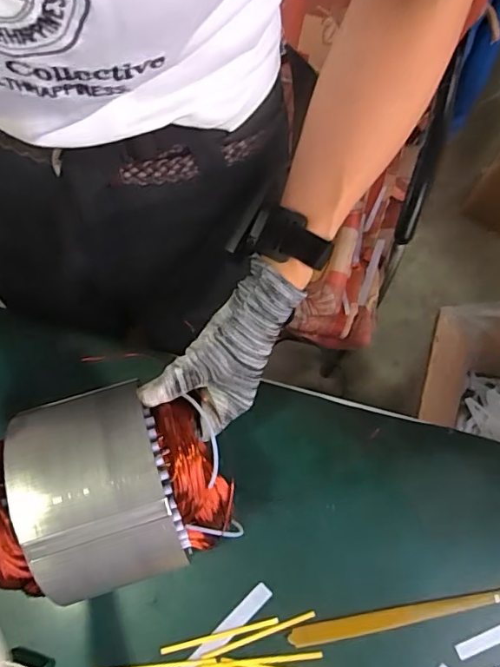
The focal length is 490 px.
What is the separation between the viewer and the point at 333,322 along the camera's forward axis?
767 millimetres

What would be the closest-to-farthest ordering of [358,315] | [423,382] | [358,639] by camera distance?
[358,639]
[358,315]
[423,382]

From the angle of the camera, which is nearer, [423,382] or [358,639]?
[358,639]

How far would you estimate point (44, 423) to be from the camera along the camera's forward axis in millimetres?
345

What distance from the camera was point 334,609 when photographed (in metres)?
0.437

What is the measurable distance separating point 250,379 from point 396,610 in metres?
0.269

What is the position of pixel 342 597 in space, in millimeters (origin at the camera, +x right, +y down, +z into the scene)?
(86, 247, 440)

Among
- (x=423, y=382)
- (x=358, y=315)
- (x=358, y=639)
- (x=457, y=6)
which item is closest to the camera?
(x=457, y=6)

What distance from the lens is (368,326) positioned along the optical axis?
76.7cm

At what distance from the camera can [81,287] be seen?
44.6 cm

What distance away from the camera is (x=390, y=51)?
0.311 metres

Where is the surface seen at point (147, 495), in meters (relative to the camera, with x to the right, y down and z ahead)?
(-0.070, 0.110, 0.319)

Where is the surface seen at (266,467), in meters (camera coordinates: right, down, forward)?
(0.015, 0.135, 0.479)

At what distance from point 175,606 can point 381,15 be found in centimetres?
47.0

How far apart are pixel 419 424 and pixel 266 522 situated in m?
0.185

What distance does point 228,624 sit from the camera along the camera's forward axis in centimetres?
42.7

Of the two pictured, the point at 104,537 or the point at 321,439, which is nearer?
the point at 104,537

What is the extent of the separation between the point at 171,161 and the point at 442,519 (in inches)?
15.82

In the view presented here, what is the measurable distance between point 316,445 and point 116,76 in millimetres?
372

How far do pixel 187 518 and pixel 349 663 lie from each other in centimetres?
22.9

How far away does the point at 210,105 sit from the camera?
1.067 feet

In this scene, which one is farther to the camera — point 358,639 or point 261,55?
point 358,639

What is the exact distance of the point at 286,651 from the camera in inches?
16.66
